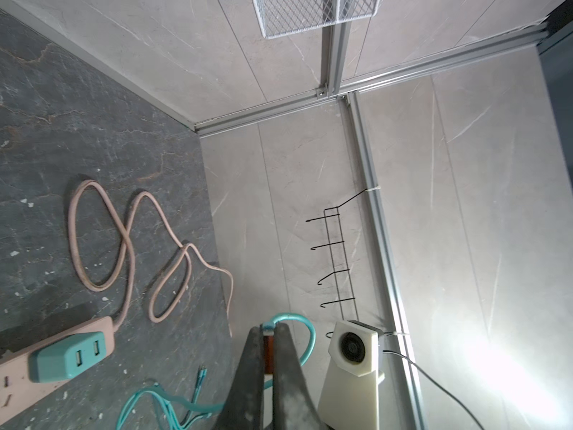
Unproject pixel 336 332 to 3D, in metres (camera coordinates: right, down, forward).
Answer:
(0.041, 0.091, 0.208)

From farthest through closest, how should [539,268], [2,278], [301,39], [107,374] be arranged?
[539,268], [301,39], [107,374], [2,278]

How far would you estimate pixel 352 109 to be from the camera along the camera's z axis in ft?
2.228

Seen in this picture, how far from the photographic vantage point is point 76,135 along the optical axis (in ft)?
1.017

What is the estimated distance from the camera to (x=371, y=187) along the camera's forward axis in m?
0.679

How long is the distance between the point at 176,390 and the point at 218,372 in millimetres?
183

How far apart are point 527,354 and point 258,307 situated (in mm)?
707

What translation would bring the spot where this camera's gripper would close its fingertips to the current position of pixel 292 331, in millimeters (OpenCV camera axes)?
(22, 284, 651)

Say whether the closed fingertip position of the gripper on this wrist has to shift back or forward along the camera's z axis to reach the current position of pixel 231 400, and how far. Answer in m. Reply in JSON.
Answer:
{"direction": "back", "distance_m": 0.033}

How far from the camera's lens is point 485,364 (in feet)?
2.244

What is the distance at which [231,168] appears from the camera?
29.72 inches

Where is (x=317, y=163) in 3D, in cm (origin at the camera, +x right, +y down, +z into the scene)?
(9.1, -14.6, 72.3)

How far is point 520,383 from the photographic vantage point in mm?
675

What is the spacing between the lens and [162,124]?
20.64 inches

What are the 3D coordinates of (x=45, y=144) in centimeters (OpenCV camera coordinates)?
(-29.5, -8.1, 26.9)

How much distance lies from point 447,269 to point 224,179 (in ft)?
2.232

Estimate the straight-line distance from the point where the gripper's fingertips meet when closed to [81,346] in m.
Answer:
0.229

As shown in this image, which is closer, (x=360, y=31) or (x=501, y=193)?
(x=360, y=31)

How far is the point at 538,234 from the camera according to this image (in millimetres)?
659

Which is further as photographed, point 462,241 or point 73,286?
point 462,241

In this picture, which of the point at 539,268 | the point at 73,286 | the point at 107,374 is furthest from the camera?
the point at 539,268

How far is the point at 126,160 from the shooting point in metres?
0.399

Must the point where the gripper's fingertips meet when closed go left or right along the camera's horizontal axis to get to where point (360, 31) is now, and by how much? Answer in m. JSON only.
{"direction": "right", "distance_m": 0.154}

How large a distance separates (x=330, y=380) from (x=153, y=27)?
49.8 centimetres

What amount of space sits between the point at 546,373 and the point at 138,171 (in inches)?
41.41

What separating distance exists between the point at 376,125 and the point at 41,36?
70.6cm

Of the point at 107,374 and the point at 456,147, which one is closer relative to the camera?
the point at 107,374
